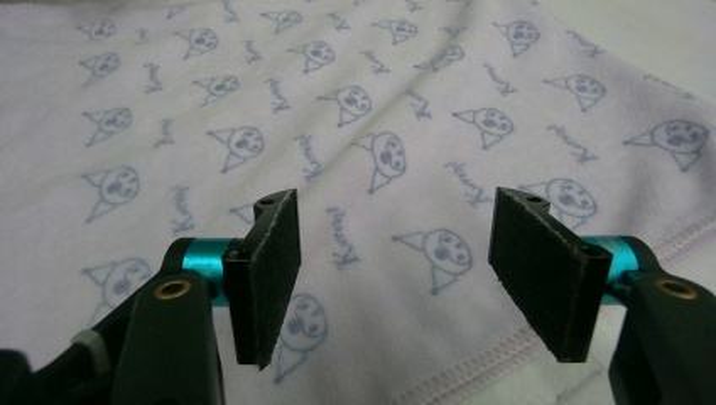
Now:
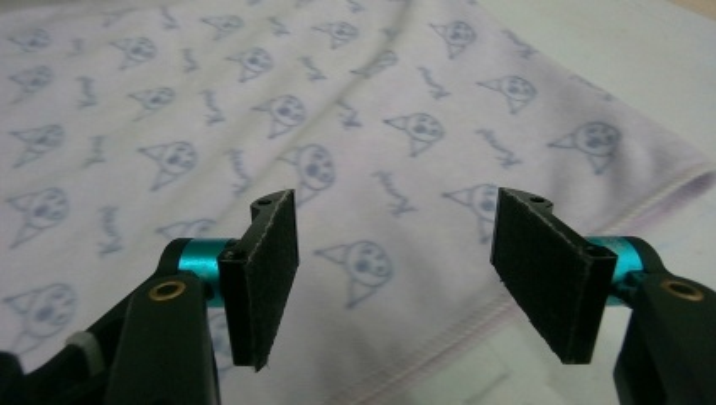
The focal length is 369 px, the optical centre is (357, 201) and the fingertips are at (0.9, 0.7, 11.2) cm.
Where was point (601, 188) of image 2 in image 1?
[690, 185]
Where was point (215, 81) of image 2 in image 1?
[279, 71]
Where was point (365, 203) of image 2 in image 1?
[440, 192]
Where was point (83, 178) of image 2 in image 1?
[153, 158]
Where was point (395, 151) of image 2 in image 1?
[467, 143]
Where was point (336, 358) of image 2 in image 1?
[425, 344]
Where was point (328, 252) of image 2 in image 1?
[406, 238]
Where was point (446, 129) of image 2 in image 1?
[516, 124]
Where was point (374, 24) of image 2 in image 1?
[433, 22]
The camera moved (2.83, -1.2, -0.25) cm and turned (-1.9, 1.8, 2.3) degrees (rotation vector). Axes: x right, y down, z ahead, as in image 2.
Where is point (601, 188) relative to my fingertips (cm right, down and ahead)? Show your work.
Same point in image 1: (690, 185)
Lens distortion: small
Corrected for the turn = (690, 185) rotated by (1.9, -1.8, -2.3) degrees = (669, 161)
Shift in x = 669 - 601 = 68 px
Pixels from centre = 669 - 357 = 312 px
Depth = (focal length * move right - pixels from centre * move ahead) / shift = (369 * 2.83 - 312 * (-0.25)) / 68 = (1044.27 - (-78)) / 68 = 1122.27 / 68 = 16.5 cm
Right of the camera = (x - centre x) * depth / focal length = (601 - 357) * 16.5 / 369 = 10.9 cm
Down from the camera = (y - centre y) * depth / focal length = (188 - 201) * 16.5 / 369 = -0.6 cm
Offset = (right, down, depth) - fingertips = (10.9, -0.6, 16.5) - (0.9, 0.7, 11.2) = (10.0, -1.3, 5.3) cm
Would closing now pinch that exact spot? no
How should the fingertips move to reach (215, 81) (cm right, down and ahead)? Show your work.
Same point in image 1: (279, 71)
Lens distortion: small
Corrected for the turn = (279, 71) rotated by (1.9, -1.8, -2.3) degrees = (260, 60)
Shift in x = 260 - 215 = 45 px
Pixels from centre = 260 - 357 = -97 px
Depth = (focal length * move right - pixels from centre * move ahead) / shift = (369 * 2.83 - (-97) * (-0.25)) / 45 = (1044.27 - 24.25) / 45 = 1020.02 / 45 = 22.7 cm
Right of the camera = (x - centre x) * depth / focal length = (215 - 357) * 22.7 / 369 = -8.7 cm
Down from the camera = (y - centre y) * depth / focal length = (81 - 201) * 22.7 / 369 = -7.4 cm
Offset = (right, down, depth) - fingertips = (-8.7, -7.4, 22.7) - (0.9, 0.7, 11.2) = (-9.6, -8.1, 11.5) cm
Would closing now pinch that exact spot? no
